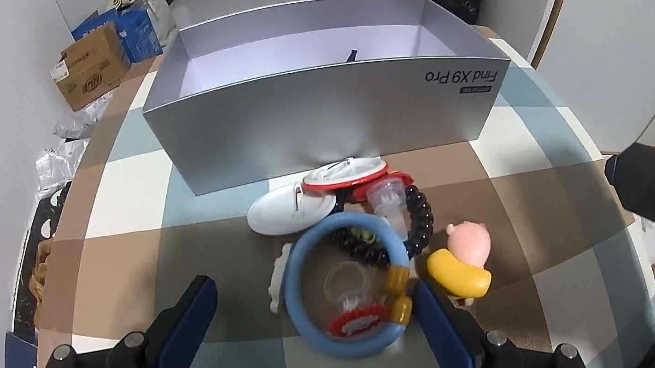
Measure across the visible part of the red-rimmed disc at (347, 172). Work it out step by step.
True span ≈ 4.1 cm
Edges: (301, 184), (386, 163)
Span in pixels = √((386 − 301)² + (184 − 163)²) = 88 px
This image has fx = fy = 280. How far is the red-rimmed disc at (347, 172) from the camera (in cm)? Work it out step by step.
Depth = focal length × true span / span in pixels = 280 × 4.1 / 88 = 13.0 cm
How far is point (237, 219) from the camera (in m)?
0.141
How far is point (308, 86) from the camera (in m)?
0.109
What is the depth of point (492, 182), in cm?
14.2
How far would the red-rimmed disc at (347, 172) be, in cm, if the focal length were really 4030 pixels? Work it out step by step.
Depth = focal length × true span / span in pixels = 4030 × 4.1 / 88 = 187.8 cm
